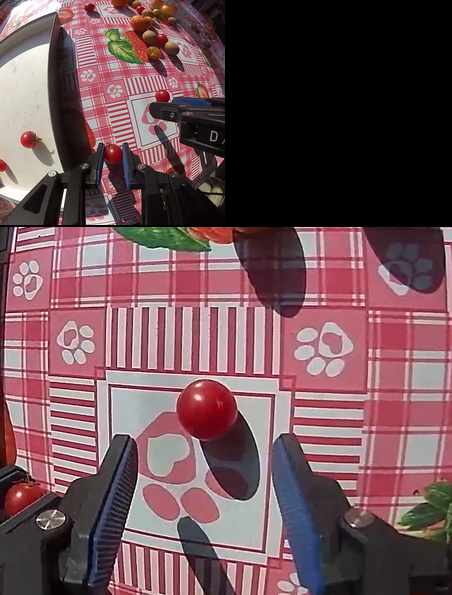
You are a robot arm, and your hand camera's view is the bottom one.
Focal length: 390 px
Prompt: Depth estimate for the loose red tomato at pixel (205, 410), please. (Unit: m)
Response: 0.124 meters.

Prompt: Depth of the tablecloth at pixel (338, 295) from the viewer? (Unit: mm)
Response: 123 millimeters.

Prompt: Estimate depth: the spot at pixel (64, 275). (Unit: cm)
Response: 14.6 centimeters.

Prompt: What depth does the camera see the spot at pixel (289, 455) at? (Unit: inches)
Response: 4.3 inches.

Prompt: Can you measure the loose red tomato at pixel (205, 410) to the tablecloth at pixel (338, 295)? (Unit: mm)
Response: 59 millimeters.

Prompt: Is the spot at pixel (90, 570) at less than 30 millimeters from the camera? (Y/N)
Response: N.

